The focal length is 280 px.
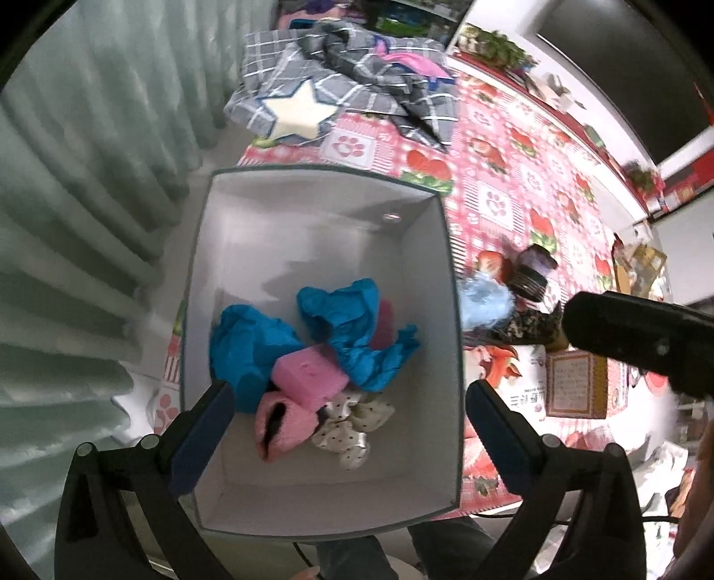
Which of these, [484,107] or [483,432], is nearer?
[483,432]

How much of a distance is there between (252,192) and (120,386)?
0.79m

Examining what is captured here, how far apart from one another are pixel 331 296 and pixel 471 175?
32.2 cm

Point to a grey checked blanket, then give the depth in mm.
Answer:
(357, 85), 304 mm

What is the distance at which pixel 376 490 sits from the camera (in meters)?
0.22

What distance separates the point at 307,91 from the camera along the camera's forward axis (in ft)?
0.96

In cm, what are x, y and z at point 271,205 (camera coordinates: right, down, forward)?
(-7.7, -9.7, 25.0)

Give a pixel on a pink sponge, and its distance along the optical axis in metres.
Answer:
(308, 377), 0.199 metres

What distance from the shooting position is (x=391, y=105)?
0.34m

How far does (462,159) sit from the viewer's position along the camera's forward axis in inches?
15.17

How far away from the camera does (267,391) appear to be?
207mm

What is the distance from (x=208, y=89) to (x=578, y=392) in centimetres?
122.8

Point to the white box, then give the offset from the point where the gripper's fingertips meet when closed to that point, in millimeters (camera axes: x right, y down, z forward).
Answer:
(321,232), offset (-31, -114, 164)

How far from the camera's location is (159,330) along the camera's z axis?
73.6 cm

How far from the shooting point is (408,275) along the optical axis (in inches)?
11.58

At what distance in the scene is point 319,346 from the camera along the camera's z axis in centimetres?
22.8

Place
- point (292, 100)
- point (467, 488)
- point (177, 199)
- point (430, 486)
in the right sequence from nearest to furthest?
point (430, 486)
point (467, 488)
point (292, 100)
point (177, 199)

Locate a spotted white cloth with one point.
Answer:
(353,424)

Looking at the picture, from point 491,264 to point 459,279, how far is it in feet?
0.23

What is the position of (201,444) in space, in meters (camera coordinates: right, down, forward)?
(-0.049, 0.047, 0.073)

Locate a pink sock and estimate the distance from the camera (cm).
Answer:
(279, 424), 18.2 cm

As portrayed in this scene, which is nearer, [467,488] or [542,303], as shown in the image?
[467,488]
